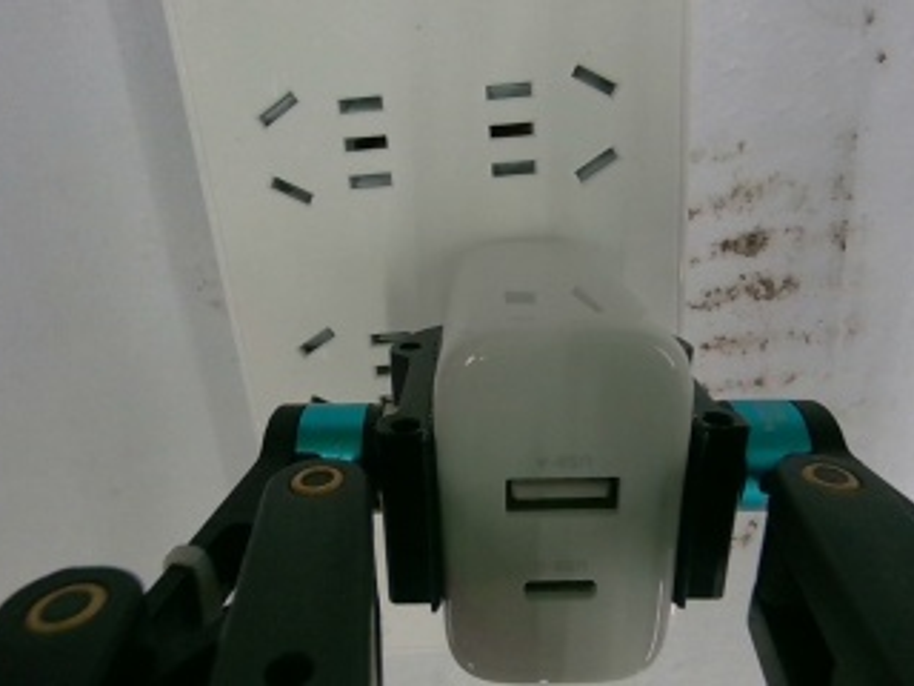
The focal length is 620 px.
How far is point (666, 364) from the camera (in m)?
0.071
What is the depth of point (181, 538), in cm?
17.0
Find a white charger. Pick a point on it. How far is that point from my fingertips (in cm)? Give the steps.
Where the fingertips would meet: pixel (519, 378), depth ~ 11.2 cm
White charger: pixel (561, 384), depth ~ 7.1 cm
Forward = object depth - fingertip depth = 7.1 - 11.2 = -4.1 cm
Right of the fingertips ~ 0.2 cm
Down from the fingertips ~ -0.2 cm
Straight-line distance = sqrt(forward**2 + right**2 + down**2) = sqrt((-4.1)**2 + 0.2**2 + (-0.2)**2) = 4.1 cm
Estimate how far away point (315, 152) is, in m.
0.107
